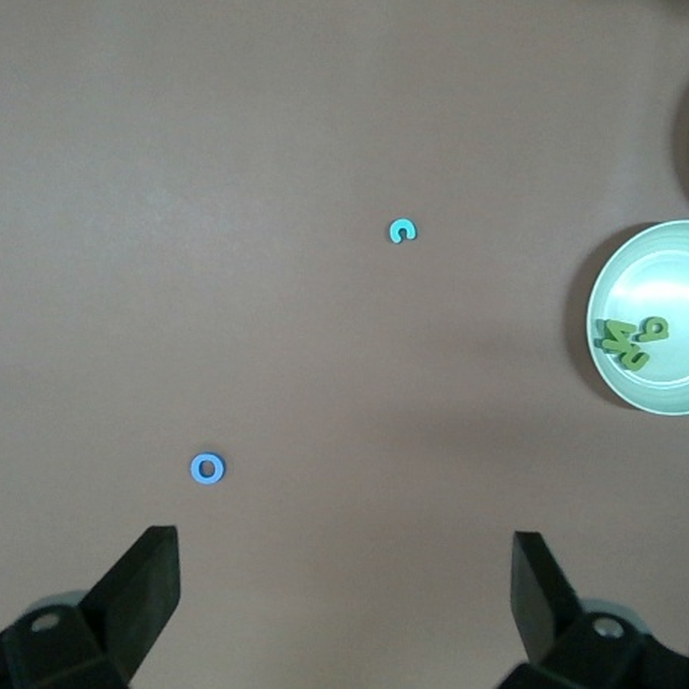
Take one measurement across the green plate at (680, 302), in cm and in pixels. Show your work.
Real size ≈ 19.7 cm
Edge pixels: (680, 221), (680, 414)
Apparent size = 414 − 221 = 193 px
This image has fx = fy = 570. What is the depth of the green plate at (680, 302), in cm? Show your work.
Distance from the camera = focal length × real size ÷ apparent size = 570 × 19.7 ÷ 193 = 58.2 cm
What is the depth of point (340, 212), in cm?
56.1
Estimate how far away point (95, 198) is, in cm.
54.5
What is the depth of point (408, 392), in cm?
58.7
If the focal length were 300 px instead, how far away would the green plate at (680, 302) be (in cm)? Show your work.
Distance from the camera = focal length × real size ÷ apparent size = 300 × 19.7 ÷ 193 = 30.6 cm
